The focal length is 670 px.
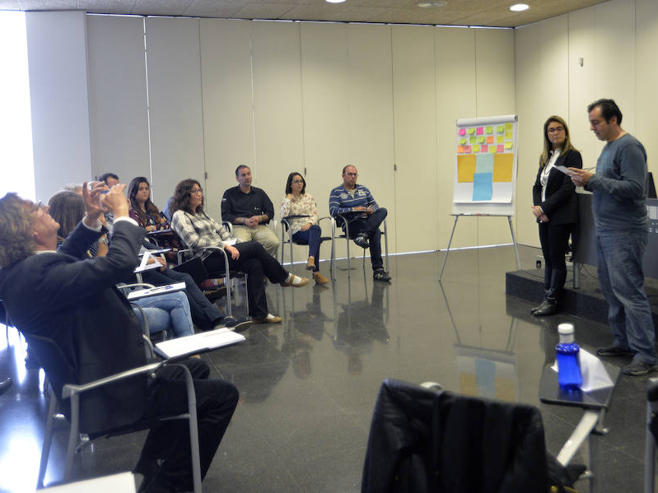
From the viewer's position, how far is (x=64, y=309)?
233cm

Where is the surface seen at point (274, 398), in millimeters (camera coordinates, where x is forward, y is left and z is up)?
(3783, 308, -864)

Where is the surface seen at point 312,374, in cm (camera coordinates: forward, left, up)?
(420, 10, -80)

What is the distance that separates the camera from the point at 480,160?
24.1 ft

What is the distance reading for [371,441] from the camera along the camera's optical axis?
5.34 feet

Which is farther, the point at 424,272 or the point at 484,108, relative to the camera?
the point at 484,108

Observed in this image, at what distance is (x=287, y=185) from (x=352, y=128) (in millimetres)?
1749

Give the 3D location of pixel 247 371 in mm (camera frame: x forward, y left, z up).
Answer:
(4285, 524, -804)

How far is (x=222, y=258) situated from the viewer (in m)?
5.48

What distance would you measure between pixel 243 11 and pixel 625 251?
5.64 m

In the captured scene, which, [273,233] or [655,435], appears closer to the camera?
[655,435]

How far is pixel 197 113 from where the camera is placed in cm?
831

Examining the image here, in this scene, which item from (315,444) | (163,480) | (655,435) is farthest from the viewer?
(315,444)

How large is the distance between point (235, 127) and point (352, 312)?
3.66 meters

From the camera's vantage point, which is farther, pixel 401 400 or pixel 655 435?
pixel 655 435

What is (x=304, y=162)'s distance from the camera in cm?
879

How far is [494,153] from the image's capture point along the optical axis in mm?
7232

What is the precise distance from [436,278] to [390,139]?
2.61 metres

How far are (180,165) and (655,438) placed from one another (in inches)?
276

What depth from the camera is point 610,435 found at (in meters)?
3.10

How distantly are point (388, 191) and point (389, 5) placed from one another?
246 cm

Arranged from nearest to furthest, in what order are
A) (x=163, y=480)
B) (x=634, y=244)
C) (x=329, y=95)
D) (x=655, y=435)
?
(x=655, y=435)
(x=163, y=480)
(x=634, y=244)
(x=329, y=95)

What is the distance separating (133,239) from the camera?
249 centimetres
